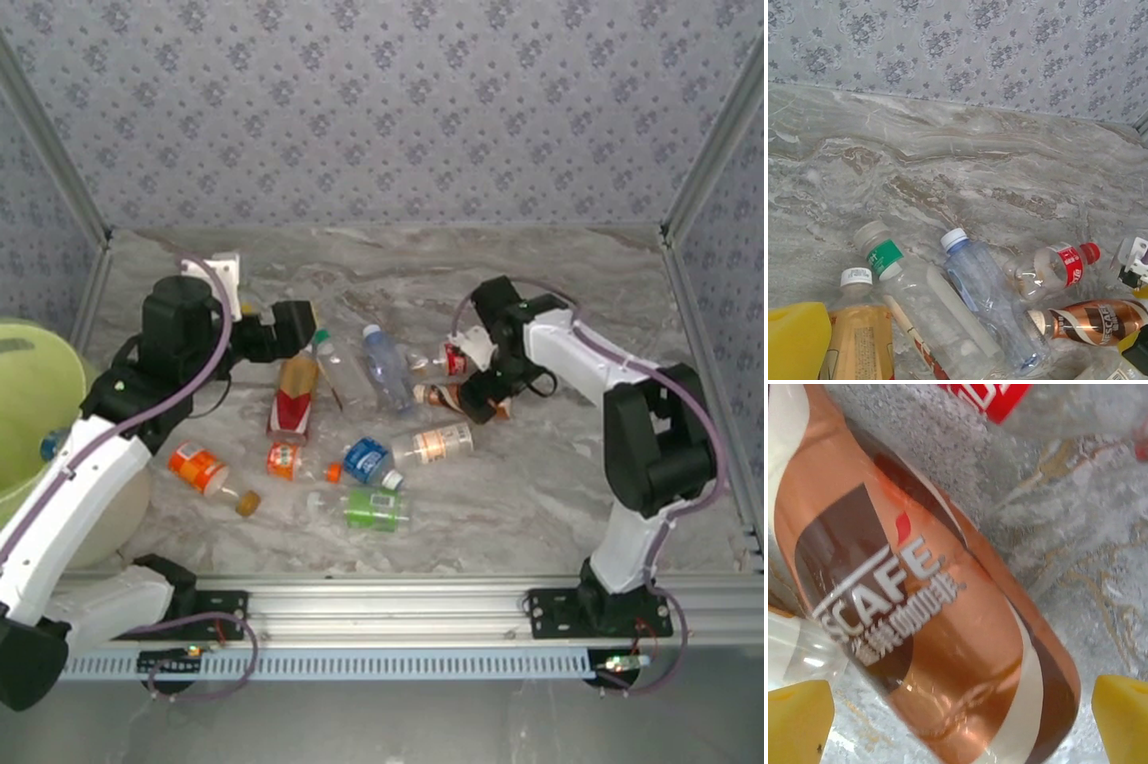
* **fingertip-to-blue-tinted bottle at pixel 981,290 distance (cm):** 31.6
* **lens-to-white-capped tea bottle at pixel 861,339 distance (cm):** 27.9
* **L/R of the white-capped tea bottle at pixel 861,339 w.r.t. gripper:** left
